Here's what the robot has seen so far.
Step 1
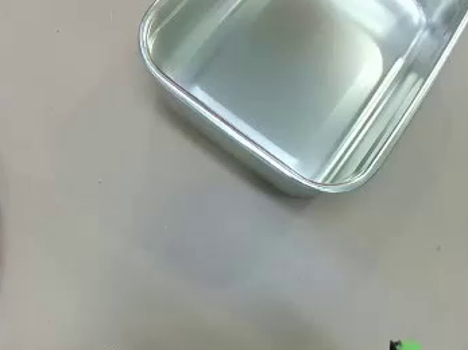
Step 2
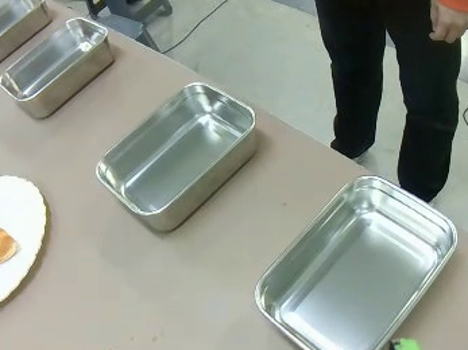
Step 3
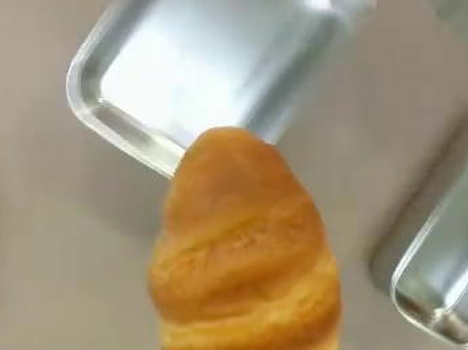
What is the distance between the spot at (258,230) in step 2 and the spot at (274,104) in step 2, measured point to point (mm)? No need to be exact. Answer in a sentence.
A straight line from the spot at (258,230) in step 2 to the spot at (274,104) in step 2 would be 1433 mm long.
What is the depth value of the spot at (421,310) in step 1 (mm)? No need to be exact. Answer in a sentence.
The depth at the spot at (421,310) in step 1 is 259 mm.
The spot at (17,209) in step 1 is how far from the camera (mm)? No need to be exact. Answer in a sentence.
From the lens, the spot at (17,209) in step 1 is about 241 mm away.
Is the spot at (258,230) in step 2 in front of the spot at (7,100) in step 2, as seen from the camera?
Yes.
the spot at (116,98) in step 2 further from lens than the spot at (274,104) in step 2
No.
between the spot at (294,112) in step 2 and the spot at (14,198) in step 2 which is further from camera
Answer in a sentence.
Between the spot at (294,112) in step 2 and the spot at (14,198) in step 2, the more distant from the lens is the spot at (294,112) in step 2.
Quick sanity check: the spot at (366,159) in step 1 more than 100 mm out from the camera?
Yes.
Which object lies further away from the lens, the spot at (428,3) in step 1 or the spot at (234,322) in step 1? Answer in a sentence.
Looking at the spot at (428,3) in step 1 and the spot at (234,322) in step 1, the one further back is the spot at (428,3) in step 1.
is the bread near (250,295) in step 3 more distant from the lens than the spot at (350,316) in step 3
No.
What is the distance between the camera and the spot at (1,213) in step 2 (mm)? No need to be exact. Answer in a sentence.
Seen from the camera, the spot at (1,213) in step 2 lies at a depth of 639 mm.
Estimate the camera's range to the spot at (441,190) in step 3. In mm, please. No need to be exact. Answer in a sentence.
The spot at (441,190) in step 3 lies at roughly 348 mm from the camera.
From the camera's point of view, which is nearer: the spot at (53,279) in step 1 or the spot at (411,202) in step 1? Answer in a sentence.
Between the spot at (53,279) in step 1 and the spot at (411,202) in step 1, the one closer to the camera is the spot at (53,279) in step 1.
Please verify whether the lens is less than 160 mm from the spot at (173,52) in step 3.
No.
